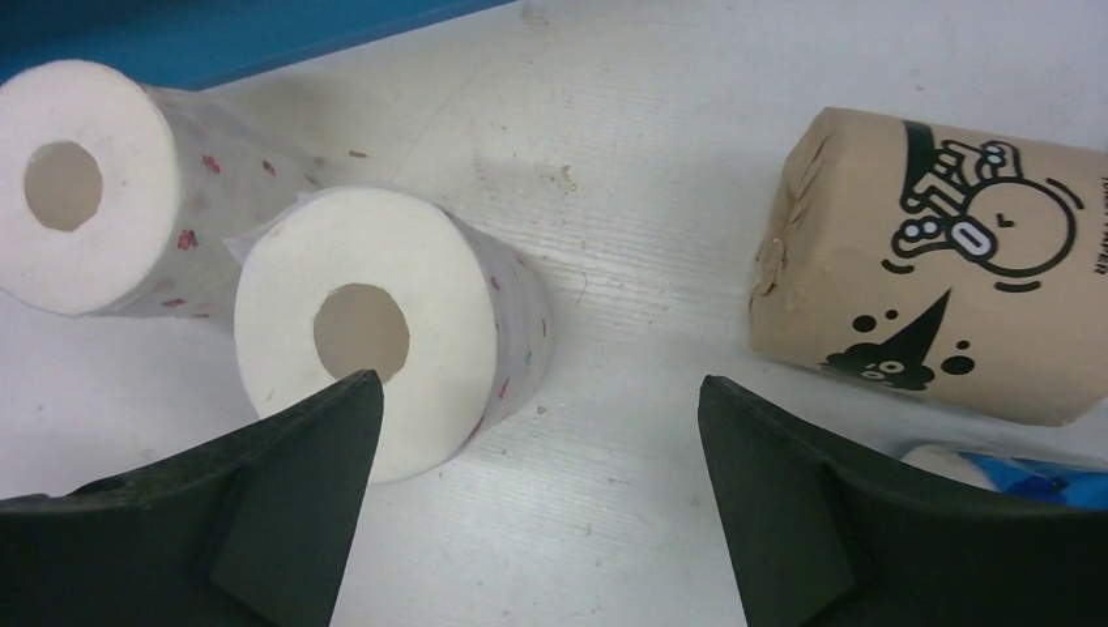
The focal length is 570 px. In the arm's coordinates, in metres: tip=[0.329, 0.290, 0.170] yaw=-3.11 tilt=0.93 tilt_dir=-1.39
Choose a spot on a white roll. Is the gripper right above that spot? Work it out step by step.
White roll: pixel (382, 290)
Going straight down, the gripper lands at: (599, 358)
Error right in the picture ~ -0.068 m
Error up in the picture ~ 0.029 m
Picture right, in the arm's axes = (cos(yaw), sin(yaw)) = (cos(-3.11), sin(-3.11)) = (-1.000, -0.032)
Picture up, in the arm's axes = (-sin(yaw), cos(yaw)) = (0.032, -1.000)
Move = error right * picture right + error up * picture up = -0.068 * (-1.000, -0.032) + 0.029 * (0.032, -1.000) = (0.069, -0.027) m
Goal = tip + move = (0.329, 0.290) + (0.069, -0.027) = (0.398, 0.263) m
Length of the move = sqrt(0.069**2 + (-0.027)**2) = 0.074 m
Lined up (within 0.02 m)? 0.074 >= 0.02, so no
